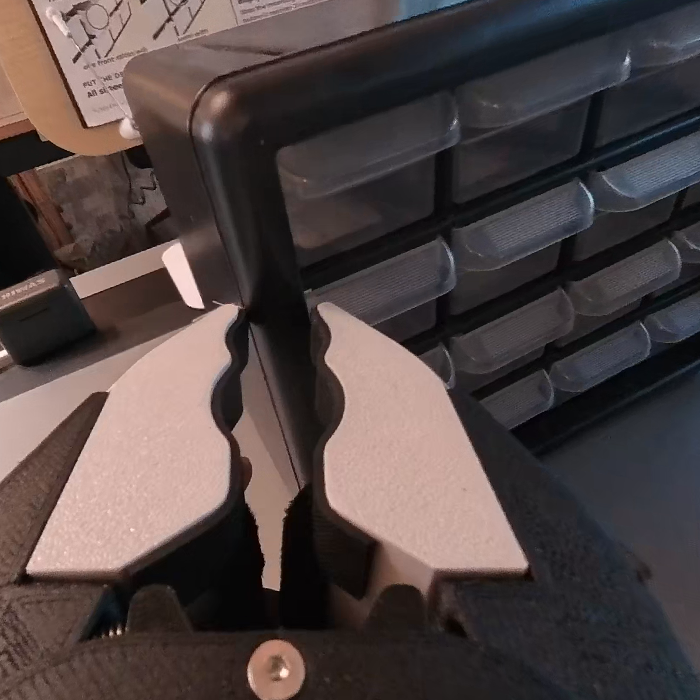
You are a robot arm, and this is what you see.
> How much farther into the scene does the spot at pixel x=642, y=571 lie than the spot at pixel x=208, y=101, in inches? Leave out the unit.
4.8
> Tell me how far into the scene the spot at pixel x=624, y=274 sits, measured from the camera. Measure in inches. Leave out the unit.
8.8
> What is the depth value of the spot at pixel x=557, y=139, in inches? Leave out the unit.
6.8
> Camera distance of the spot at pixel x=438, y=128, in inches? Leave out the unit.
5.1
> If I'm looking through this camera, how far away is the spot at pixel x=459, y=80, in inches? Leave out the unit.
4.9
